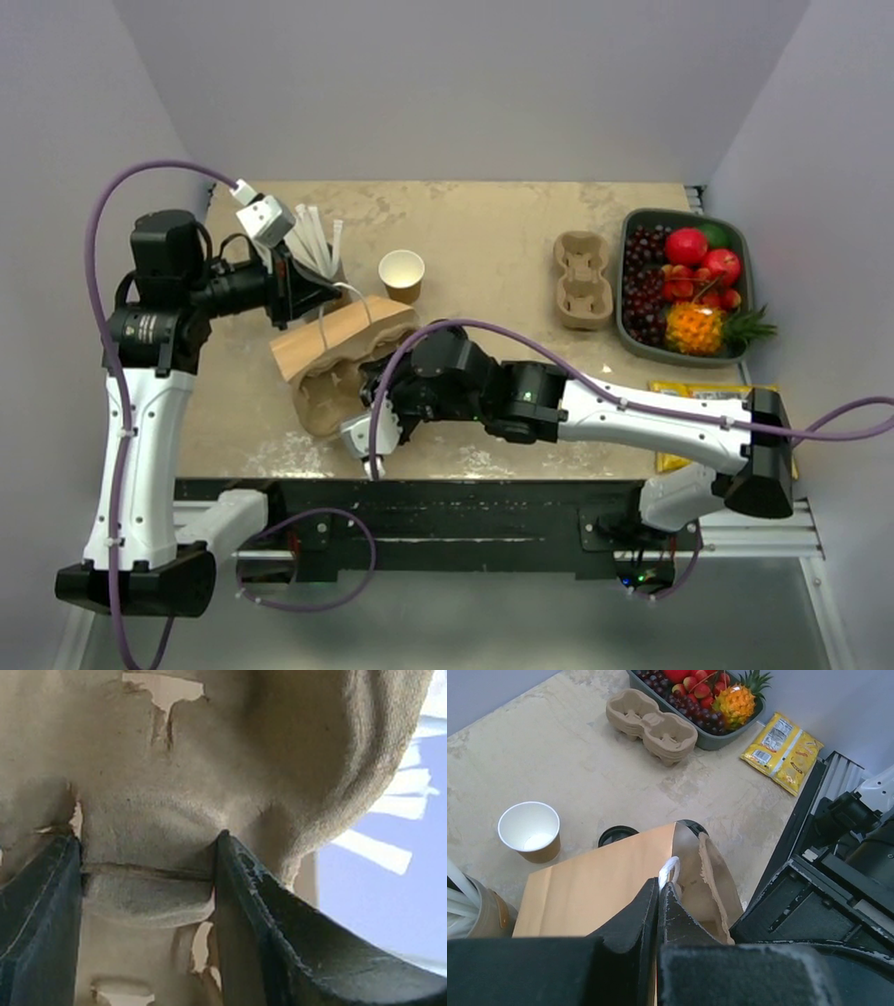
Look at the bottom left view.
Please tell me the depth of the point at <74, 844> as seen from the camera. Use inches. 5.1 inches.
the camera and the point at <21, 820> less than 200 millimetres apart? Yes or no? Yes.
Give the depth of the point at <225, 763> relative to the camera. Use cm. 14.8 centimetres.
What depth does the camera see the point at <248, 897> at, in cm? 10.4 centimetres.
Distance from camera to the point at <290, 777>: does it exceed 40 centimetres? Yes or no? No.
